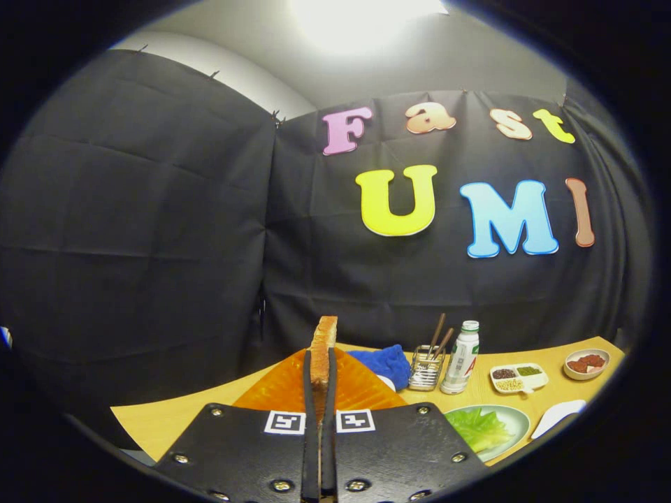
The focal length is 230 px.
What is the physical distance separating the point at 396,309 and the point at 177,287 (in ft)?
2.667

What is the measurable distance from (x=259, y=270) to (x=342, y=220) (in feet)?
1.578

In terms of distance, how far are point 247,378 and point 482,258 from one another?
83.9 cm

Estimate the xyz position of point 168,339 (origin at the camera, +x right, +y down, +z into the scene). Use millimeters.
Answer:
(-606, 366, 613)

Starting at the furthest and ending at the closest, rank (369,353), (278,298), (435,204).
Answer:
(278,298), (435,204), (369,353)

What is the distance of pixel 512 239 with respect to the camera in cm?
62.5

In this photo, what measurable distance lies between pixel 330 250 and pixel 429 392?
2.307ft

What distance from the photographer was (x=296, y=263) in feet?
3.312

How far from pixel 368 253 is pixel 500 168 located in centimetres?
67.7

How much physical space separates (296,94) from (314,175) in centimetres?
176.7

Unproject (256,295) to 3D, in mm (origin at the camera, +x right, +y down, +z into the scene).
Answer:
(-377, 237, 1027)

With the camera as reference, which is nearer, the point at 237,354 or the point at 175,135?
the point at 175,135

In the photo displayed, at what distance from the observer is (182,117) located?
0.646m

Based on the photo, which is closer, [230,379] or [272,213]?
[230,379]

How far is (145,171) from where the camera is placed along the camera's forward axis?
557 mm

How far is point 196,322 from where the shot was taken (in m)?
0.732

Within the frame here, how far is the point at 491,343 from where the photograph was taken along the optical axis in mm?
612

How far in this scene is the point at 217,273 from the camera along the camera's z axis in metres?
0.849

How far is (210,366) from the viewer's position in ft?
2.431

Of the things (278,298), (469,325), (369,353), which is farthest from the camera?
(278,298)

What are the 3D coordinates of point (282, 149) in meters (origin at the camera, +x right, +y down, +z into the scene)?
(-0.298, -0.680, 1.174)

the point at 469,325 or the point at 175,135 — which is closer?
the point at 469,325

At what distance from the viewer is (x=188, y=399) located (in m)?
0.319
